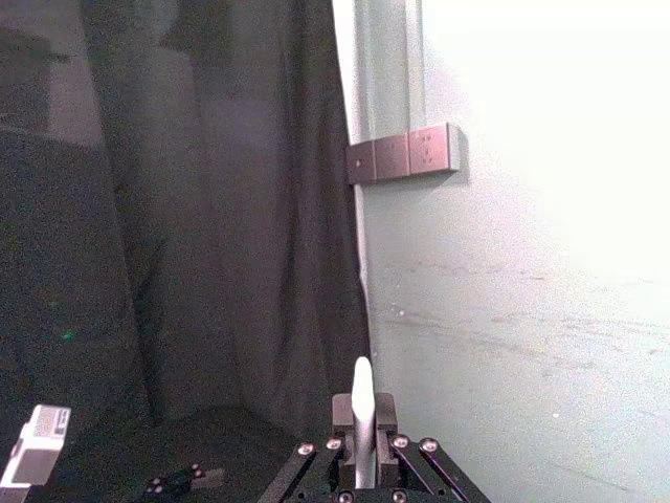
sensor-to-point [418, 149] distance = 796mm
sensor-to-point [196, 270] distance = 845mm
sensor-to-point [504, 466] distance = 781mm
